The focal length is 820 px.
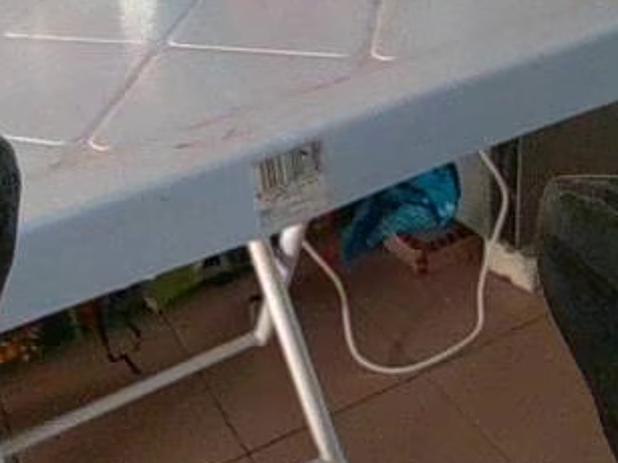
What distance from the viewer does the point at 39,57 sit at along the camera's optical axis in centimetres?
41.7

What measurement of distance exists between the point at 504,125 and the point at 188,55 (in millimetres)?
157

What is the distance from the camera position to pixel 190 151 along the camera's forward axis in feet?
1.058

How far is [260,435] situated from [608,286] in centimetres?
108.3

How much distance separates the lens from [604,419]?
0.094 meters

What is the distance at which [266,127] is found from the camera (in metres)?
0.334

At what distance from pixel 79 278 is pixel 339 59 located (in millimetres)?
163

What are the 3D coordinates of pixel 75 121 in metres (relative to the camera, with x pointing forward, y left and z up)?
(0.351, 0.104, 0.048)

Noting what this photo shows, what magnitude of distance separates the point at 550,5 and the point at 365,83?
0.418 feet

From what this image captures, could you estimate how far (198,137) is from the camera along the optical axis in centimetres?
33.2

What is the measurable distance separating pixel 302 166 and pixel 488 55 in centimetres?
10.9

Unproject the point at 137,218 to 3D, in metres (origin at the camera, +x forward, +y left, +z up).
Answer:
(0.309, 0.066, 0.005)

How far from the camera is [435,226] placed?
1399mm

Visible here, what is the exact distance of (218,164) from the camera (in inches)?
12.49

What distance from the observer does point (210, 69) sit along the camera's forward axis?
387mm

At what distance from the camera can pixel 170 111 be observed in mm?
352

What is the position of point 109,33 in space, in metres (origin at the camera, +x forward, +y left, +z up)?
(0.441, 0.112, 0.111)
